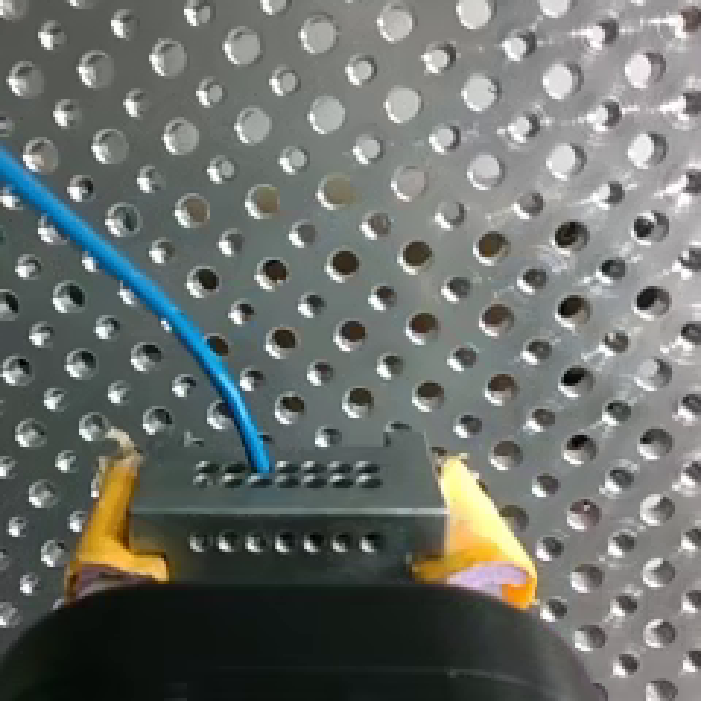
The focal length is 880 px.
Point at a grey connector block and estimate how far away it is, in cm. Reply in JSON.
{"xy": [334, 518], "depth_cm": 11.1}
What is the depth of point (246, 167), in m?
0.240
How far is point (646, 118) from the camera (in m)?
0.225
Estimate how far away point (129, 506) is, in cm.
11.5
